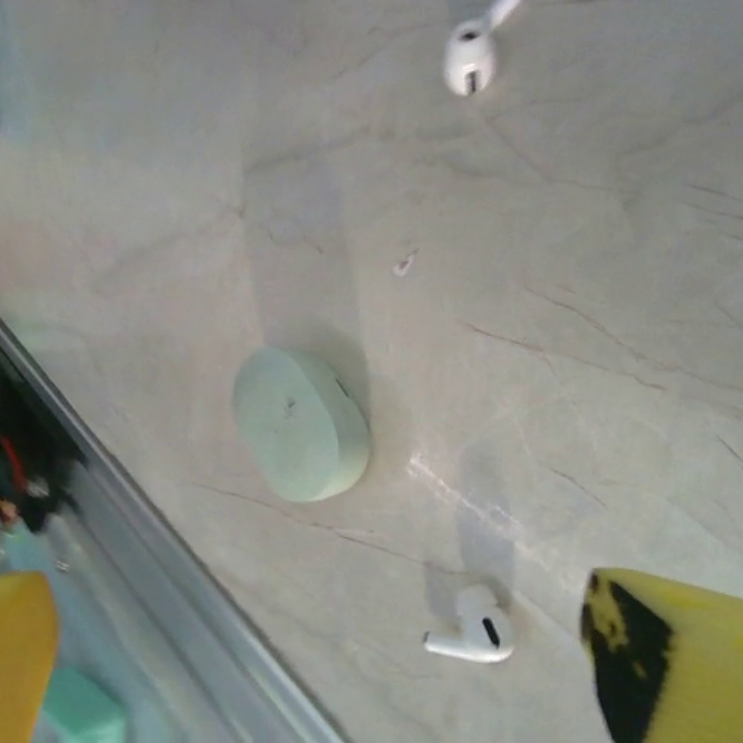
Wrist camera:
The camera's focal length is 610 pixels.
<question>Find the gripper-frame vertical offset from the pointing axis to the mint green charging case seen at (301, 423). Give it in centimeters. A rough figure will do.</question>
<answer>4 centimetres down</answer>
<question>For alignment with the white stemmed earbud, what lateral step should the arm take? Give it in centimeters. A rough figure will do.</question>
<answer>5 centimetres right</answer>
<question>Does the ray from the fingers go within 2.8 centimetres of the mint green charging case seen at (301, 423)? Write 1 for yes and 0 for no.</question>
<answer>0</answer>
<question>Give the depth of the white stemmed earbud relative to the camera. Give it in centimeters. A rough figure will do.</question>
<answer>18 centimetres</answer>
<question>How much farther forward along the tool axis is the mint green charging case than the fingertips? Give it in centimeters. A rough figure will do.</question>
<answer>12 centimetres</answer>
